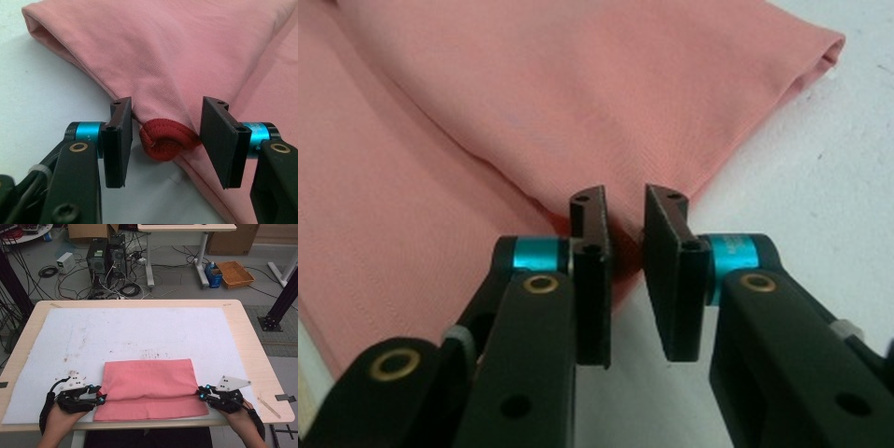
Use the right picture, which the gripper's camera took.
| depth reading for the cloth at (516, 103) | 5.9 in. |
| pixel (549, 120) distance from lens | 5.7 in. |
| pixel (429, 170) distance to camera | 5.5 in. |
